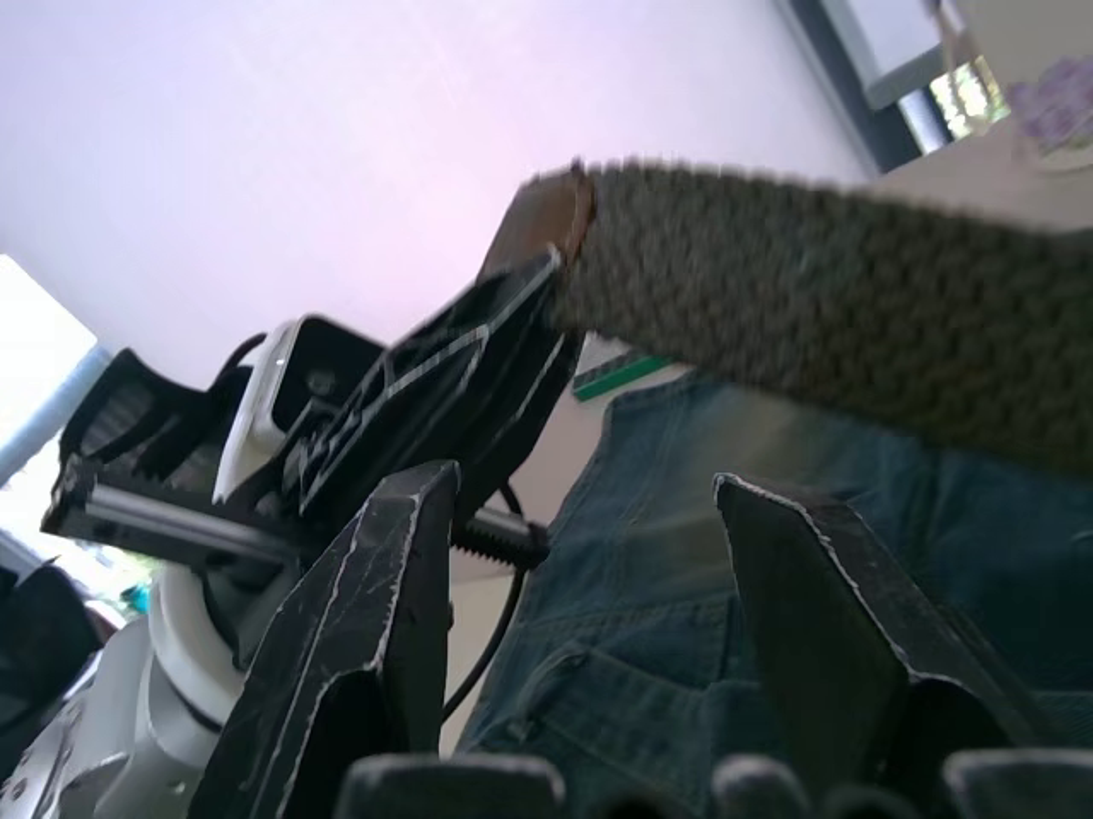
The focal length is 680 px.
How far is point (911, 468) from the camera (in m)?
0.287
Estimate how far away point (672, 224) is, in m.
0.105
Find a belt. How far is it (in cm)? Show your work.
Pixel: (820, 307)
Edge pixels: (781, 395), (825, 186)
Size in the image = √((825 - 781)² + (395 - 186)²) = 214 px
Real size ≈ 2.9 cm
Depth = focal length · real size / size in the image = 680 · 2.9 / 214 = 9.2 cm
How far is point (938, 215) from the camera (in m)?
0.089
